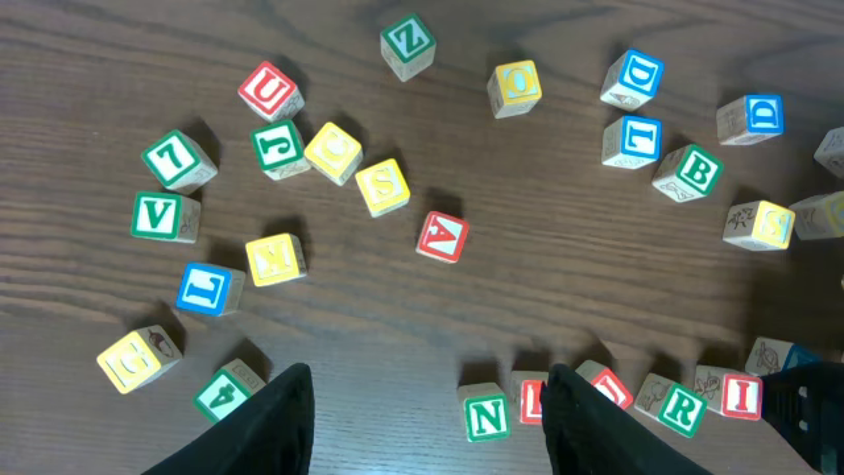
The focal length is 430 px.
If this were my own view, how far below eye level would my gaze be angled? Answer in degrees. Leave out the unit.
84
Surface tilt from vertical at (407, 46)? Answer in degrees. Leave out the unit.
89
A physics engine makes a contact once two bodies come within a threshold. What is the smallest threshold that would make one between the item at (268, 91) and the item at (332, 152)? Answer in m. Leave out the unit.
0.030
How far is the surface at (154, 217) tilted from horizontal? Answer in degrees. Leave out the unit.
0
